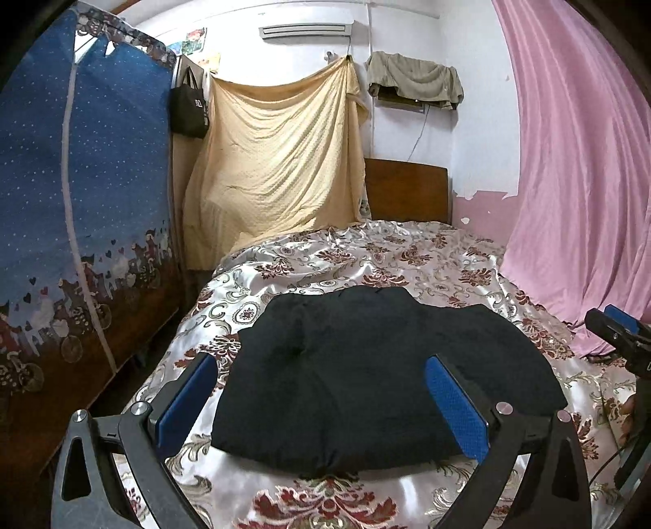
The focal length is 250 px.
Q1. Compute the depth of pixel (227, 226) in camera coordinates.
1: 1.3 meters
2: 0.7 meters
A1. 1

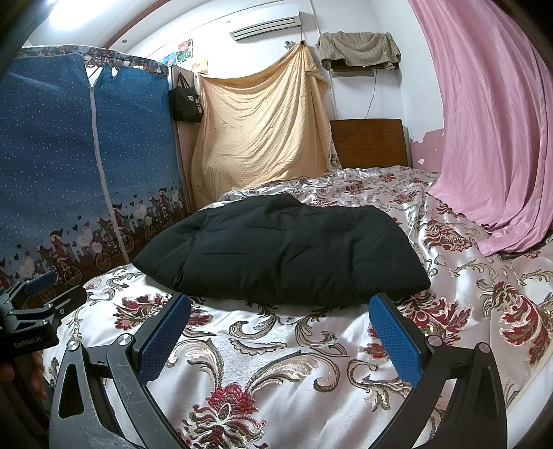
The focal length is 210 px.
Q2. Compute the depth of pixel (121, 105) in camera coordinates.
1: 0.4 meters
2: 0.8 meters
A2. 2

